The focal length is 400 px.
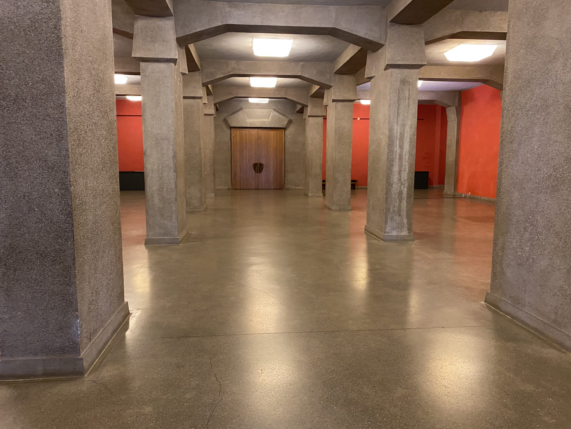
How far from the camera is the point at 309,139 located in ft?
47.1

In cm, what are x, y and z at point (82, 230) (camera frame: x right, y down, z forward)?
(-130, 10, 259)

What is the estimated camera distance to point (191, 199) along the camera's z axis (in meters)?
10.4

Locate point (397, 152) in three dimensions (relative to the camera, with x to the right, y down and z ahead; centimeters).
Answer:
(183, -101, 657)

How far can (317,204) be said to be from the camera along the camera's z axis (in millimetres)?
12453

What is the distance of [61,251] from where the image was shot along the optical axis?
246cm

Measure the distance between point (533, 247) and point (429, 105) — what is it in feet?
59.1

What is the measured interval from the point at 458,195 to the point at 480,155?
188 centimetres

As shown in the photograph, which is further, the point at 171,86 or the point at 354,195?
the point at 354,195

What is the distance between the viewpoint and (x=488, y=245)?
652 centimetres

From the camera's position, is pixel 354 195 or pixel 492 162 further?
pixel 354 195

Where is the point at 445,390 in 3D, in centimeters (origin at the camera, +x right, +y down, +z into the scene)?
(96, 105, 241)

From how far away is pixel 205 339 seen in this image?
308 centimetres

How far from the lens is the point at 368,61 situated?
730cm

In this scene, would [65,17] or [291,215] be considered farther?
[291,215]

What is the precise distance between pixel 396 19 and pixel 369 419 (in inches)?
232

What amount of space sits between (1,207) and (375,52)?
20.8 ft

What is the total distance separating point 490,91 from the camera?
13.5 meters

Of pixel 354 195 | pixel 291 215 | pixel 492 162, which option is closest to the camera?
pixel 291 215

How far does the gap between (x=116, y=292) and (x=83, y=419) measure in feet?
4.06

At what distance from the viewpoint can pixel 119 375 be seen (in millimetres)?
2566

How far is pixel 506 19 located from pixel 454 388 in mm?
6658

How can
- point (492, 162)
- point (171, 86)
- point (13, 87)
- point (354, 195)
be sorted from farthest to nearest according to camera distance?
point (354, 195) → point (492, 162) → point (171, 86) → point (13, 87)
